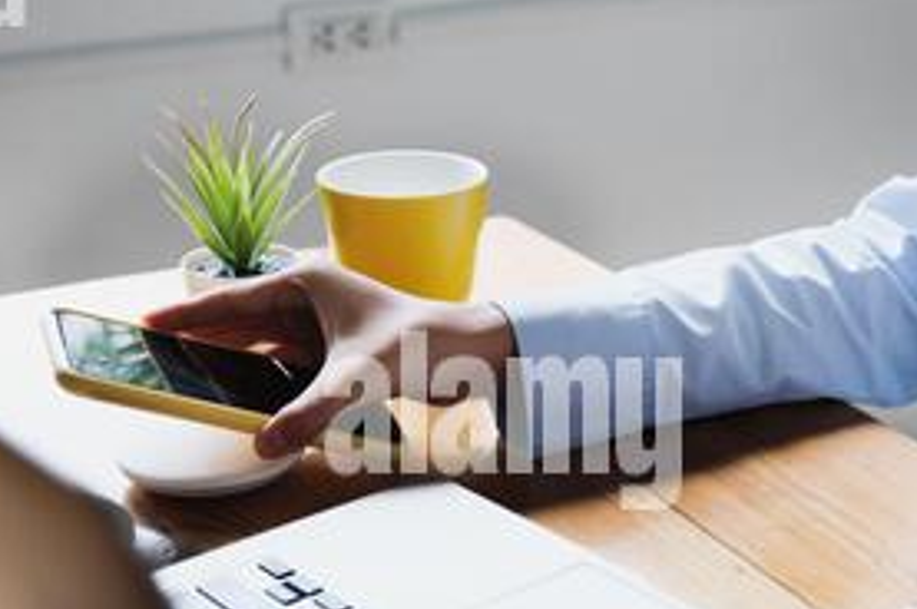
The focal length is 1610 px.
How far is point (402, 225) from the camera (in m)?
1.018
